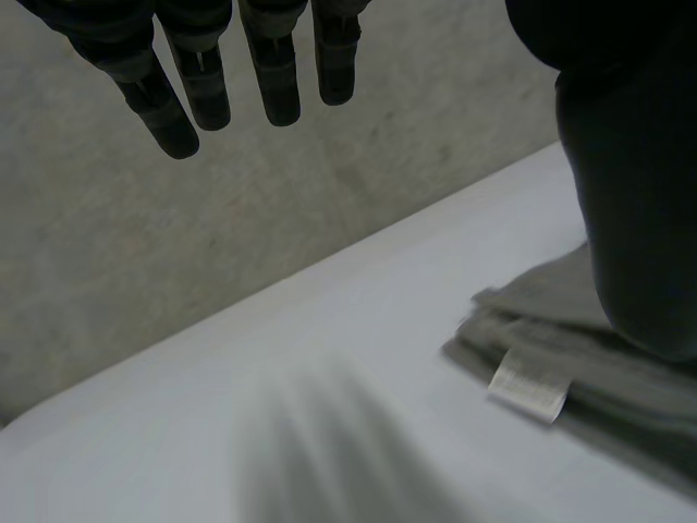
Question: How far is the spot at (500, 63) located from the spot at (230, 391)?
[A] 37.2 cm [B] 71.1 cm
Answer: [B] 71.1 cm

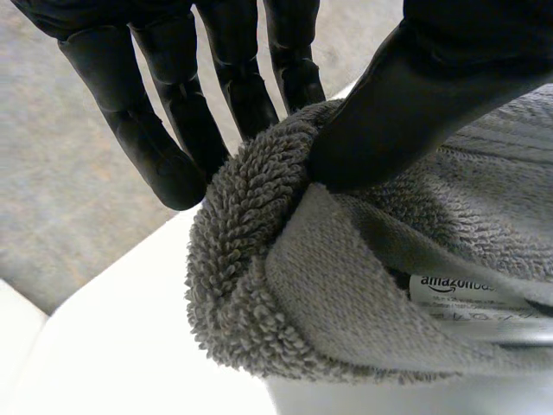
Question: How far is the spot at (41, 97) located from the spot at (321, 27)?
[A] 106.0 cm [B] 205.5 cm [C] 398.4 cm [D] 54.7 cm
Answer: [D] 54.7 cm

